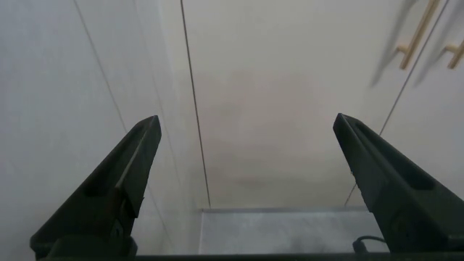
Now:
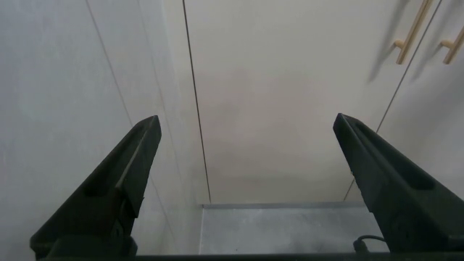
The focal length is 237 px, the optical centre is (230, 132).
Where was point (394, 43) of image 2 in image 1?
[397, 48]
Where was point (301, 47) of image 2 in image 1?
[302, 51]
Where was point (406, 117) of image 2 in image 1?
[409, 122]
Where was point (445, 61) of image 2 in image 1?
[449, 66]
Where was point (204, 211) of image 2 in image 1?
[203, 215]
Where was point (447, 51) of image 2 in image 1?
[452, 55]
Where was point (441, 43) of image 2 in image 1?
[446, 48]
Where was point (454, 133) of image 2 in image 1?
[458, 138]
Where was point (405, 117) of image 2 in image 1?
[408, 122]
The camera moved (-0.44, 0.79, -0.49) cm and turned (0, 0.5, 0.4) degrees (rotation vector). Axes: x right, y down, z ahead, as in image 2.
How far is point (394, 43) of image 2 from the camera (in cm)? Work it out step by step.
Match in image 1: (397, 48)
Lens distortion: small
Corrected for the turn = (397, 48) rotated by (0, -0.5, -0.4) degrees = (393, 47)
Parallax in y = 47 - 43 = 4 px, too small to triangulate
Depth by eye ~ 39.3 cm
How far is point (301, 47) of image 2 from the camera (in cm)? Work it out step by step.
Match in image 1: (302, 51)
Lens distortion: small
Corrected for the turn = (302, 51) rotated by (0, -0.5, -0.4) degrees = (299, 51)
Parallax in y = 51 - 47 = 4 px, too small to triangulate
Depth by eye ~ 39.2 cm
